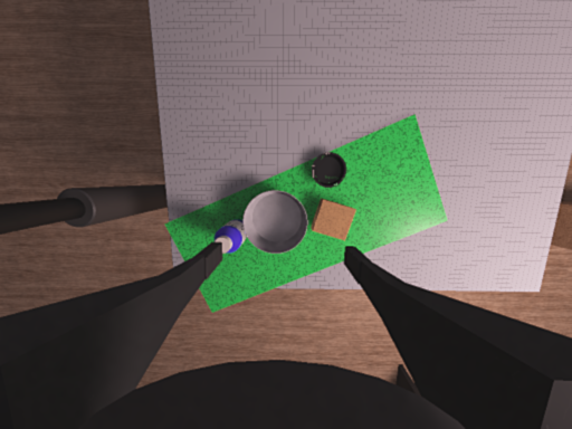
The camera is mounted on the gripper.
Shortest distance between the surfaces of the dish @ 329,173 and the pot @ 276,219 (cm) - 5.5 centimeters
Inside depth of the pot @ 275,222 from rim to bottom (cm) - 5.2 centimeters
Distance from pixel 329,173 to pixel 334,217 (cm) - 9.7 centimeters
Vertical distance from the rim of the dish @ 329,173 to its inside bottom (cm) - 1.4 centimeters
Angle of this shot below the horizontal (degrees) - 80 deg
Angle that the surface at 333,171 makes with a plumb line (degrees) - 89 deg
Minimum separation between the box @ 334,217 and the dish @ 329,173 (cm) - 2.5 centimeters
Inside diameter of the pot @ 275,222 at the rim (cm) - 13.1 centimeters
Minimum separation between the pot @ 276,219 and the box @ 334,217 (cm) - 1.7 centimeters
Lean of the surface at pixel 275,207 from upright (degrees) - 90 deg
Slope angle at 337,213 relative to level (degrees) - 0 deg
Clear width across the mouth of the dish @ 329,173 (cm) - 6.6 centimeters
